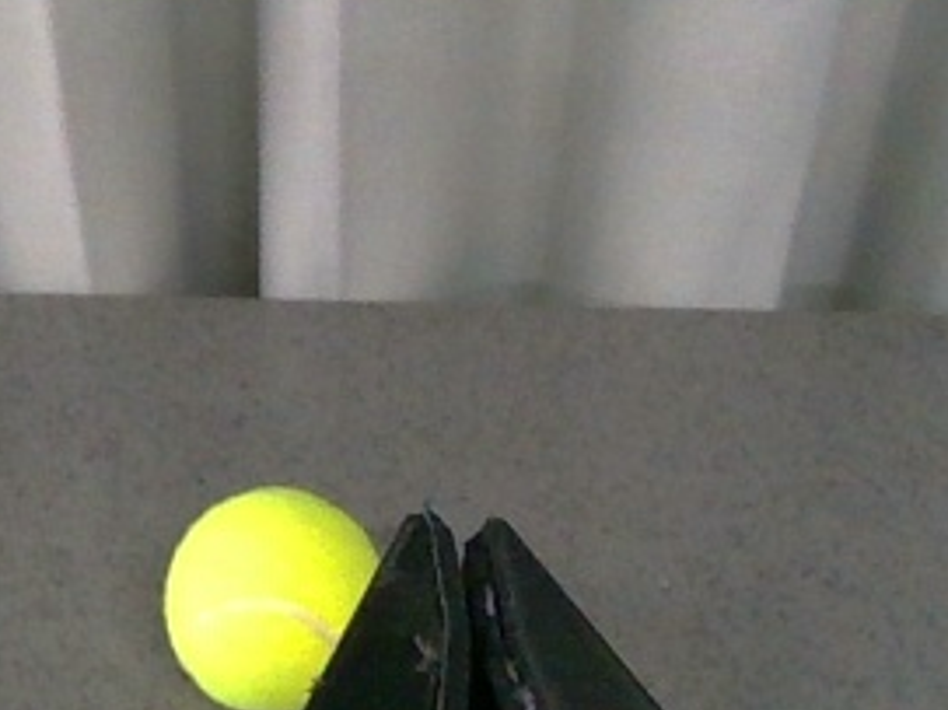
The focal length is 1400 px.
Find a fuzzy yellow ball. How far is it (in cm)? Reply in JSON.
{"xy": [267, 578], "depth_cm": 39.7}
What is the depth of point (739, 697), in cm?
44.0
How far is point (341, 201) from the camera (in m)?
0.593
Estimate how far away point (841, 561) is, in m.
0.494
